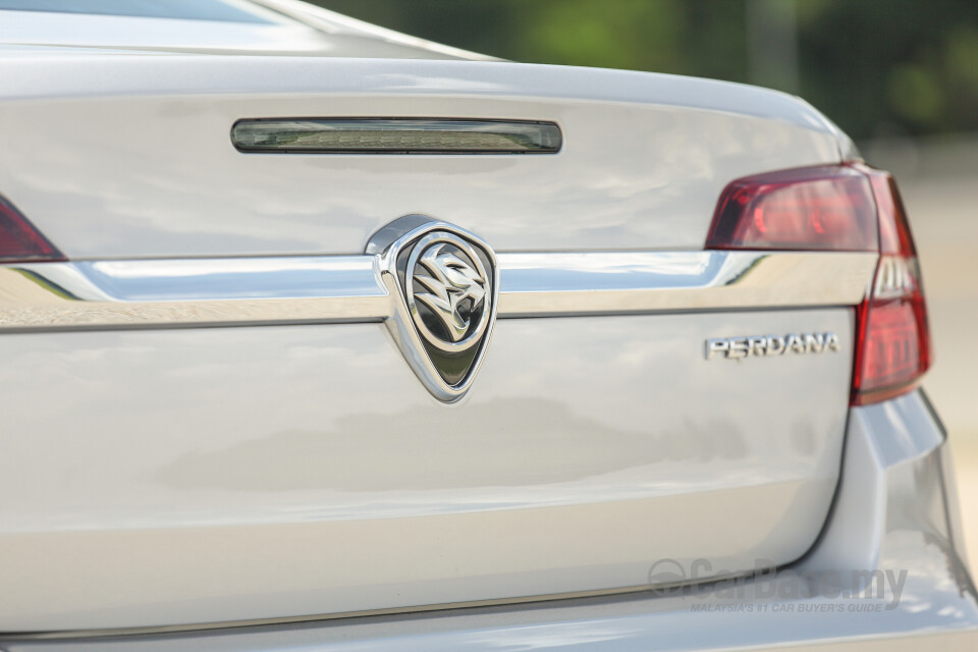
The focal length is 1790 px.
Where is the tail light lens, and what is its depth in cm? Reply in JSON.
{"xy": [843, 229], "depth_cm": 194.3}
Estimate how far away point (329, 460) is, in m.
1.702
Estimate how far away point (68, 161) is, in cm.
163.1
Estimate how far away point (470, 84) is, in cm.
178.3
